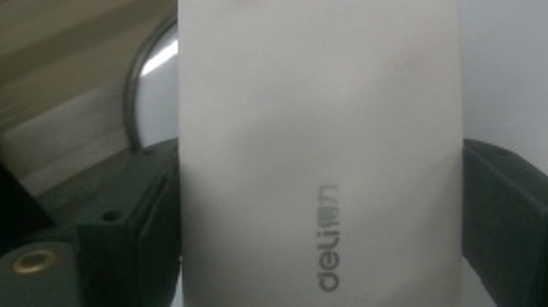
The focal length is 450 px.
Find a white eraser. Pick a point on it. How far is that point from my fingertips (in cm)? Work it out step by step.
Where the fingertips would meet: at (316, 170), depth ≈ 11.4 cm
White eraser: at (322, 95), depth ≈ 9.1 cm
Ahead = object depth − fingertip depth = 9.1 − 11.4 = -2.3 cm
Right of the fingertips ≈ -0.1 cm
Down from the fingertips ≈ -1.7 cm
Straight-line distance = √(ahead² + right² + down²) = √((-2.3)² + (-0.1)² + (-1.7)²) = 2.9 cm
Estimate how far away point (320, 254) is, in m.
0.090
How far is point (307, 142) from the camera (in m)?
0.090
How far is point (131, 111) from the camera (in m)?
0.106
